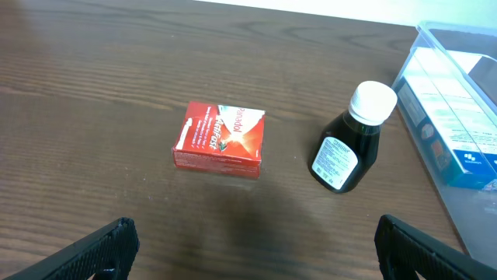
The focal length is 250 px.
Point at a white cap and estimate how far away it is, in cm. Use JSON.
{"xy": [373, 101], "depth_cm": 18.3}
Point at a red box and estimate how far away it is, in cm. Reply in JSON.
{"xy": [218, 146], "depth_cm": 24.3}
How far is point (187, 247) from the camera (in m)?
0.208
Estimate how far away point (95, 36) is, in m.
0.412
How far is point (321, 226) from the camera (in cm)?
23.1
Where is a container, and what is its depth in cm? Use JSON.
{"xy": [444, 86], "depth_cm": 28.7}
